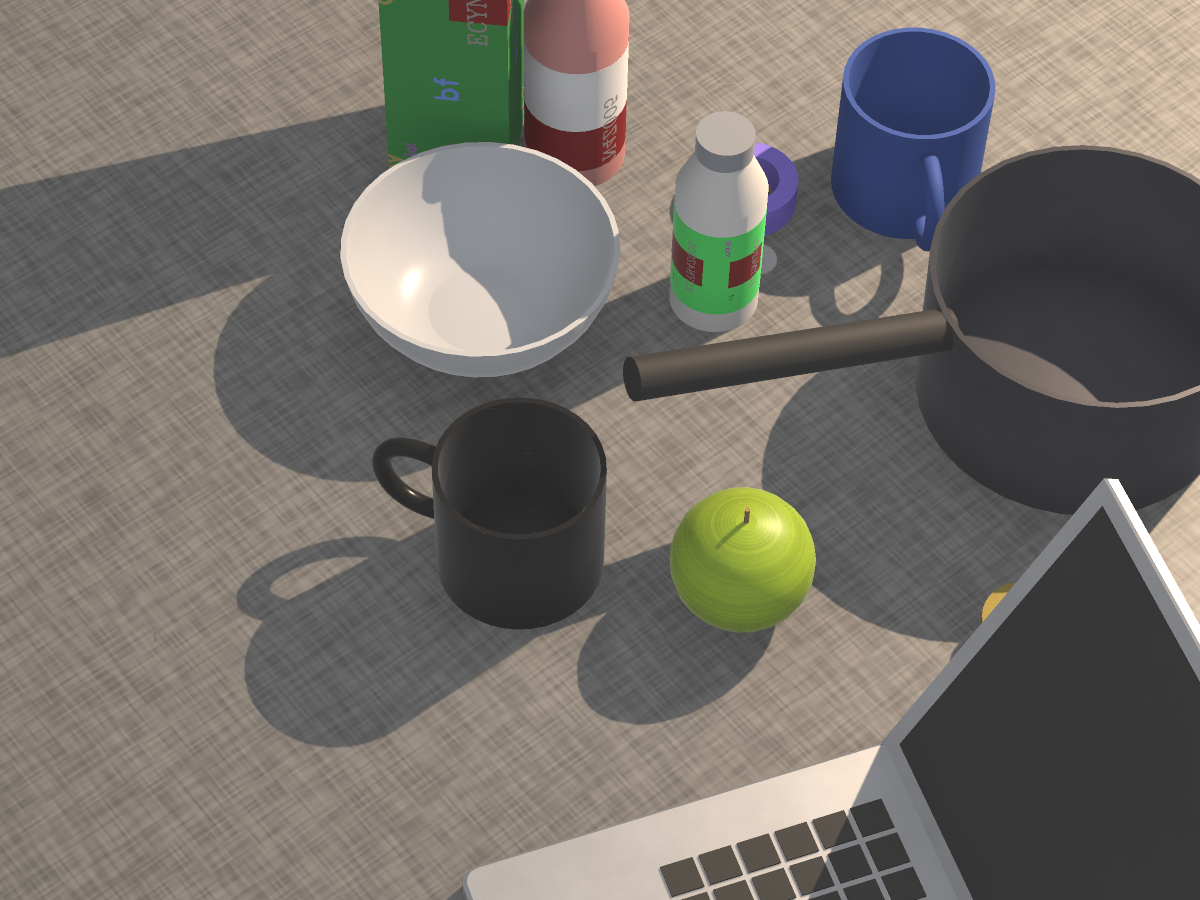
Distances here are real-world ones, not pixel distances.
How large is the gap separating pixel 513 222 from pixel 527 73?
80 mm

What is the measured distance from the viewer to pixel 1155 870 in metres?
1.238

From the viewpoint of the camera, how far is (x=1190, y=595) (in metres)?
1.461

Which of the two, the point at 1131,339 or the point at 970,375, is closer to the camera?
the point at 970,375

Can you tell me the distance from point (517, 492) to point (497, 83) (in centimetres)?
21.9

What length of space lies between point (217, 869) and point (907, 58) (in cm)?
58.3

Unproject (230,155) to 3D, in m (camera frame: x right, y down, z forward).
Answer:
(-0.205, -0.164, 1.624)

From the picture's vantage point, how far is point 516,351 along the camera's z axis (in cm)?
147.4

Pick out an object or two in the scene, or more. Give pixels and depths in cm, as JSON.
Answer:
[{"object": "mug", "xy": [511, 492], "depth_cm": 148.7}, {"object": "bowl", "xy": [480, 257], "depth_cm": 157.7}]

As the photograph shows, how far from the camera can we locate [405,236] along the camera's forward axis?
5.130 ft

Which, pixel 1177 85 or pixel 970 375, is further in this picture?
pixel 1177 85

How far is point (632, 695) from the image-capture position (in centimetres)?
142.2

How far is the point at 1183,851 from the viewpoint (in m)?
1.224

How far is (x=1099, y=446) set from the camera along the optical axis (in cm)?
143.8

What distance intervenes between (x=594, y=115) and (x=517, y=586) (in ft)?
0.961

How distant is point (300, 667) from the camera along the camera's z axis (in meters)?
1.428

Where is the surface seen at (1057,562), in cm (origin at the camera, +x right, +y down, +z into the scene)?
(20.3, 5.0, 129.4)

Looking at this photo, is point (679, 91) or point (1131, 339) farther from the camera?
point (679, 91)
